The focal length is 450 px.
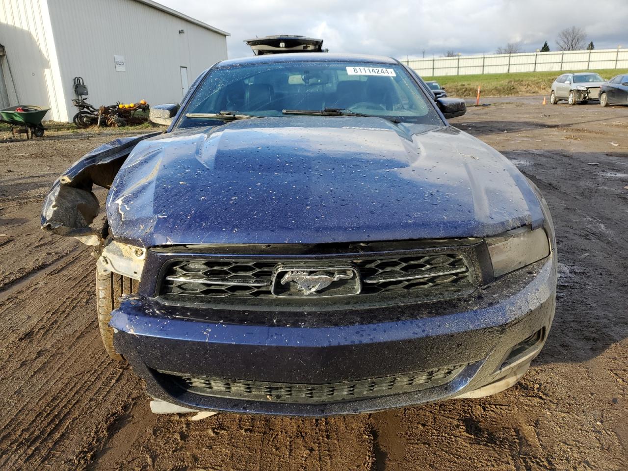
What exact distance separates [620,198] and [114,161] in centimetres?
528

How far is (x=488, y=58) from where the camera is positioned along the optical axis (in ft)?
159

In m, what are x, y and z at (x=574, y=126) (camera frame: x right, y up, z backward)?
(7.04, 2.95, -12.09)

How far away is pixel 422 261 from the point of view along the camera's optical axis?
58.8 inches

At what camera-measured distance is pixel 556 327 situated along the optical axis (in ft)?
8.30

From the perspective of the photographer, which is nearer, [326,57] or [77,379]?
[77,379]

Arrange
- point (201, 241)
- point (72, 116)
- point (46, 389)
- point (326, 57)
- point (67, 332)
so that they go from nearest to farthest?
1. point (201, 241)
2. point (46, 389)
3. point (67, 332)
4. point (326, 57)
5. point (72, 116)

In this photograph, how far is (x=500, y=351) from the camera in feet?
4.90

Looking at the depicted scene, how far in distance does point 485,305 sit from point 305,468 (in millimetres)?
895

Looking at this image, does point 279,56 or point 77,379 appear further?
point 279,56

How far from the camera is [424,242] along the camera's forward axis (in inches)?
57.8

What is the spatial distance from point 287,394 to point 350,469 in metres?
0.43

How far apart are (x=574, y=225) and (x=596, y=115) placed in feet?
43.7

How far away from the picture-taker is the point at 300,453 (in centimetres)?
173

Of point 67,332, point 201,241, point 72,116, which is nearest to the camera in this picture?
point 201,241

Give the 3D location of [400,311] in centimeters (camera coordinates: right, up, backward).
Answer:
(27, -24, -142)

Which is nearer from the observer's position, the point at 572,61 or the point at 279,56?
the point at 279,56

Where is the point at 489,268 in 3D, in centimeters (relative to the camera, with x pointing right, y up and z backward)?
(60, -11, -153)

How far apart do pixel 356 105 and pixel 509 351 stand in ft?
6.15

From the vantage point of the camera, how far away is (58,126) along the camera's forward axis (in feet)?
48.5

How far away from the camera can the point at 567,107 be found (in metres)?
19.0

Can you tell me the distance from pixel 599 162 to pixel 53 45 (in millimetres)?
16319

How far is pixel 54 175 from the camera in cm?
704
